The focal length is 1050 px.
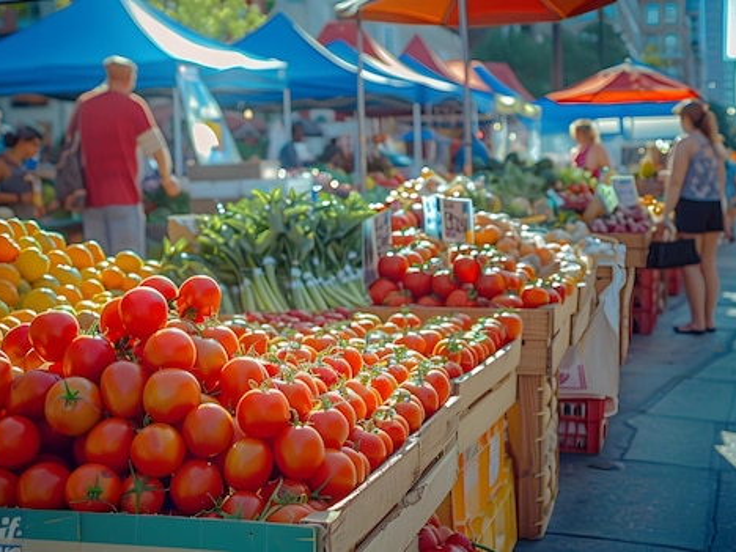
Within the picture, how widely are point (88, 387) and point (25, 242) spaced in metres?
2.20

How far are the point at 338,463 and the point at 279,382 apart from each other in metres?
0.26

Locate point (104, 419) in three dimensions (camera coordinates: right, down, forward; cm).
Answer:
(-59, 32, 236)

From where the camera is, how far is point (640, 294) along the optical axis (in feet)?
33.7

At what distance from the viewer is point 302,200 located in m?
5.70

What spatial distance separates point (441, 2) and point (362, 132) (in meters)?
1.30

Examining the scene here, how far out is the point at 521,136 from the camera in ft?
97.1

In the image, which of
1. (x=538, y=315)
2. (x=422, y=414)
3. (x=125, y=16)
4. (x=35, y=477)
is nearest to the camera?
(x=35, y=477)

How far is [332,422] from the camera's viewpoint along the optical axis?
2461 mm

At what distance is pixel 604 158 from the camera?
1416 centimetres

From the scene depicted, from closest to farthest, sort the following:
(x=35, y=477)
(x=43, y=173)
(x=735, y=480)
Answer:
1. (x=35, y=477)
2. (x=735, y=480)
3. (x=43, y=173)

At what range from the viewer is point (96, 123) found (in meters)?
7.99

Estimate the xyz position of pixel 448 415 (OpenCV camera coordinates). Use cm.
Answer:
(24, 42, 316)

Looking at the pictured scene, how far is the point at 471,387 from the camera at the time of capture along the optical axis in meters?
3.53

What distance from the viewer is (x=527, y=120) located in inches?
1185

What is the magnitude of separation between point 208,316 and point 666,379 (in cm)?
595

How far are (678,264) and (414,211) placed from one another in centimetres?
337

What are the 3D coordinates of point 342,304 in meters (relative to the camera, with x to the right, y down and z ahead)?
(-0.13, 0.14, 5.27)

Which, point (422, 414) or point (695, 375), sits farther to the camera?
point (695, 375)

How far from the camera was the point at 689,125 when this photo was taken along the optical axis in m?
9.43

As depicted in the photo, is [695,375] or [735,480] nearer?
[735,480]

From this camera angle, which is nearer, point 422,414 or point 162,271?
point 422,414

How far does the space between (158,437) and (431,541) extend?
1250mm
